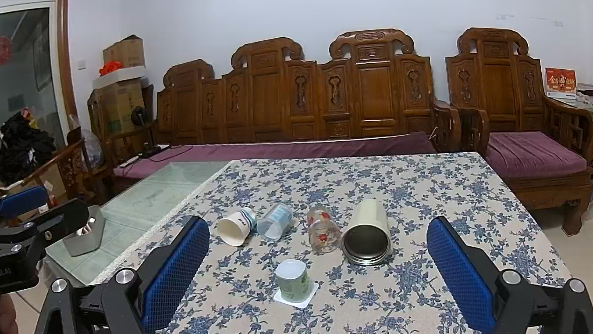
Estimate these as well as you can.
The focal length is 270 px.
Do you know how wide the white paper cup at pixel (237, 224) is?
1. 0.116 meters 2. 0.065 meters 3. 0.021 meters 4. 0.037 meters
2.
Hey, which is nearer the camera, the matching armchair at pixel (534, 140) or the white paper cup at pixel (237, 224)?
1. the matching armchair 2. the white paper cup
2.
Using depth, how far is the white paper cup at pixel (237, 224) from the matching armchair at pixel (534, 140)?
1. 0.845 meters 2. 1.504 meters
2.
